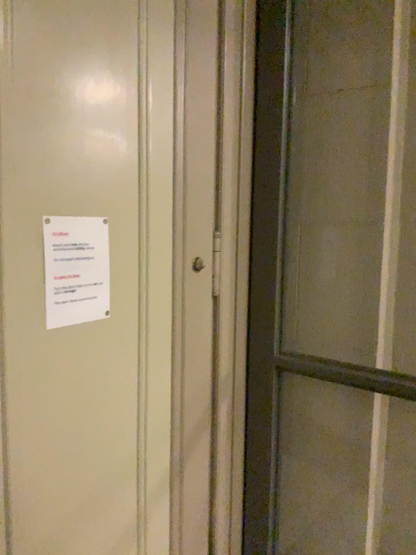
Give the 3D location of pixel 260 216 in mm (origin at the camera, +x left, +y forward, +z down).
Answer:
(-209, 1819, -216)

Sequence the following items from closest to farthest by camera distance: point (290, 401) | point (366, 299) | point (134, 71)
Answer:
point (134, 71)
point (366, 299)
point (290, 401)

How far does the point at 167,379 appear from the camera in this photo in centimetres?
156

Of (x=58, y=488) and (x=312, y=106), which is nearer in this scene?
(x=58, y=488)

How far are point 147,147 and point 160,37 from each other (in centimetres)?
34

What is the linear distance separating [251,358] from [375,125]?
103cm

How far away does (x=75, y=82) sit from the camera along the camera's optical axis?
3.96 feet

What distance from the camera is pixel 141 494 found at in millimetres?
1511

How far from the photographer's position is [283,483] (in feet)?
6.76

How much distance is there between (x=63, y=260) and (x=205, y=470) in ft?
3.46

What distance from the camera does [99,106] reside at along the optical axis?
127 cm

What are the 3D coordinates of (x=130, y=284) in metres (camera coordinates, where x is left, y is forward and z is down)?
(0.24, 1.41, 0.04)

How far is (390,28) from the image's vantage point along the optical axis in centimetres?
172

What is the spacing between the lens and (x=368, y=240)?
1.81m

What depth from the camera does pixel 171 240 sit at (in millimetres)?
1509

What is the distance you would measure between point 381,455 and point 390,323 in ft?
1.95

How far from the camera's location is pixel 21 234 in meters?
1.12

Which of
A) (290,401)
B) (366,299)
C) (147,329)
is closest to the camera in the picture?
(147,329)

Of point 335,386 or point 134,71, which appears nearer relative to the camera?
point 134,71

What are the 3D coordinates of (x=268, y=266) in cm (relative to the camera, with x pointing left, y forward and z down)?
(-24, 182, -2)

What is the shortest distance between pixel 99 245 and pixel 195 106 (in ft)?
2.02

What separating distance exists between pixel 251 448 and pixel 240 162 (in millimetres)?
1176

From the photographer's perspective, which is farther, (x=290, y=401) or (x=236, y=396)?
(x=290, y=401)
